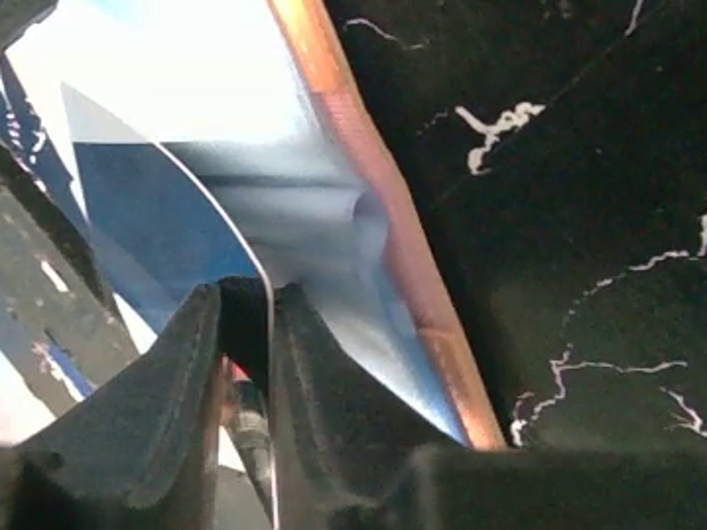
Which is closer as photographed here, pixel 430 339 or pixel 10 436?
pixel 430 339

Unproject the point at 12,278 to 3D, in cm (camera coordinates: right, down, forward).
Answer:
(-12.1, 0.5, 29.3)

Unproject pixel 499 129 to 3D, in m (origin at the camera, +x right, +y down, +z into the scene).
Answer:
(0.018, -0.017, 0.110)

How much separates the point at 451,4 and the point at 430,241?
40mm

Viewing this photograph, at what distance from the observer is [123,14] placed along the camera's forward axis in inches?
5.34

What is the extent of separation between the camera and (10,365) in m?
0.353

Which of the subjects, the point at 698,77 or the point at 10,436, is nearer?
the point at 698,77

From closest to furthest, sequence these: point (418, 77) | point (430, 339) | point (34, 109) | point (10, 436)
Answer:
point (418, 77) < point (430, 339) < point (34, 109) < point (10, 436)

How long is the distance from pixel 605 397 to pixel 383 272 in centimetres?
3.6

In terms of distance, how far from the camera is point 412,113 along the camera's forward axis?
11.8 centimetres

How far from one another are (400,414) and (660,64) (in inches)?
1.78

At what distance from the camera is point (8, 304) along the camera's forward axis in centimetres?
30.5

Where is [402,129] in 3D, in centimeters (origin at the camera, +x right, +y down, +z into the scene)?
(0.7, -1.9, 12.0)

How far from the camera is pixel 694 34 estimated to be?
0.087 meters

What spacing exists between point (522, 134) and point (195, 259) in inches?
3.12

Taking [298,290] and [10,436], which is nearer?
[298,290]

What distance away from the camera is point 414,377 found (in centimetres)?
14.4

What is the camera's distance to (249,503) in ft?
0.849

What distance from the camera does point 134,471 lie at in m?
0.072

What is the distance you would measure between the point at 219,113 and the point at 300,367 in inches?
1.95

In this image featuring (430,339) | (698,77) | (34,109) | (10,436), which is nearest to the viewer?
(698,77)

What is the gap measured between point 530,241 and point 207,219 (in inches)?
2.46

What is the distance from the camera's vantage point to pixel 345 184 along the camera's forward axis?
0.417ft
